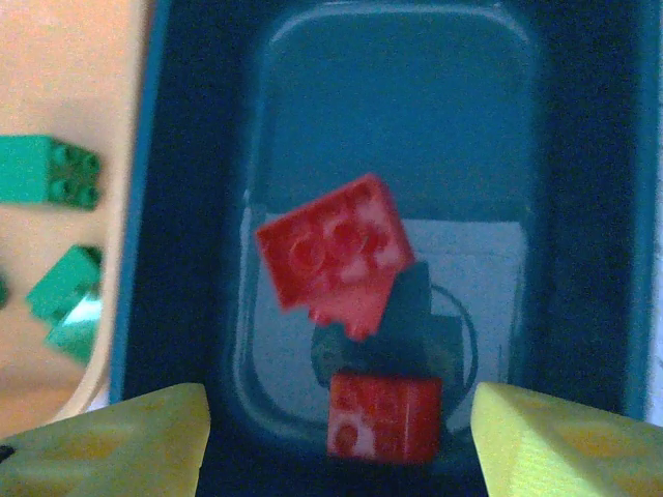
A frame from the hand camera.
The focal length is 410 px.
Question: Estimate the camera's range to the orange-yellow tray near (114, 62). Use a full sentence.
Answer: From the lens, the orange-yellow tray near (114, 62) is about 21.7 centimeters away.

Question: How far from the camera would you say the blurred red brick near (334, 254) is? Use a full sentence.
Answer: The picture puts the blurred red brick near (334, 254) at a depth of 15.9 centimeters.

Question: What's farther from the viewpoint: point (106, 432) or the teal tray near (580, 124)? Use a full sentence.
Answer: Of point (106, 432) and the teal tray near (580, 124), the one farther from the camera is the teal tray near (580, 124).

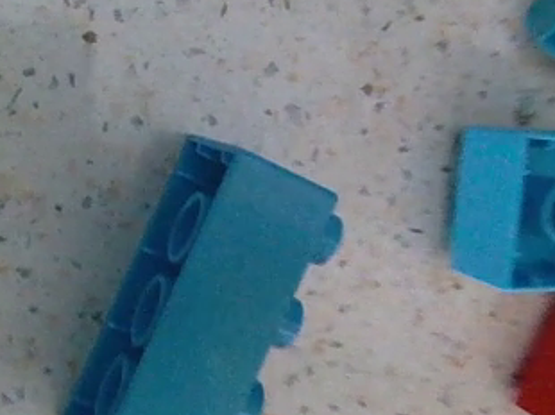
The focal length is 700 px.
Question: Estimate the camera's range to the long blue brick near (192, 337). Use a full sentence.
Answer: From the lens, the long blue brick near (192, 337) is about 10.8 centimeters away.

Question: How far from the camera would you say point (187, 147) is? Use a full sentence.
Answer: The picture puts point (187, 147) at a depth of 13.3 centimeters.

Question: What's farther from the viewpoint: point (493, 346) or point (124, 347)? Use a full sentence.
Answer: Of point (493, 346) and point (124, 347), the one farther from the camera is point (493, 346).

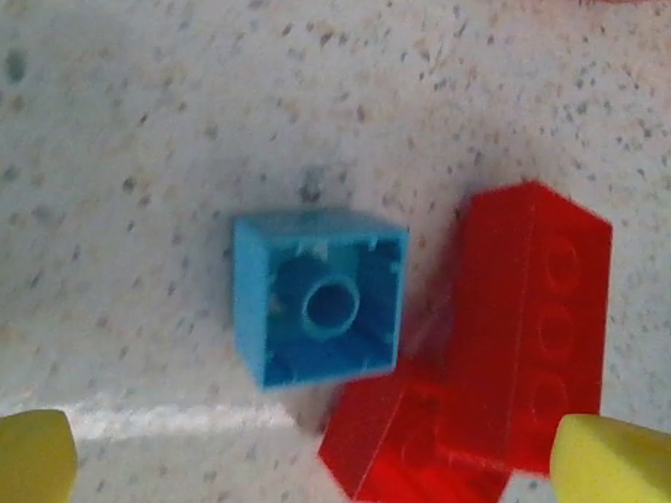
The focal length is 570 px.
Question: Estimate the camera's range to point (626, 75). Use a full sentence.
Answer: From the lens, point (626, 75) is about 16.3 centimeters away.

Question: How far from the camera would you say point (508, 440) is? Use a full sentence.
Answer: The picture puts point (508, 440) at a depth of 11.8 centimeters.

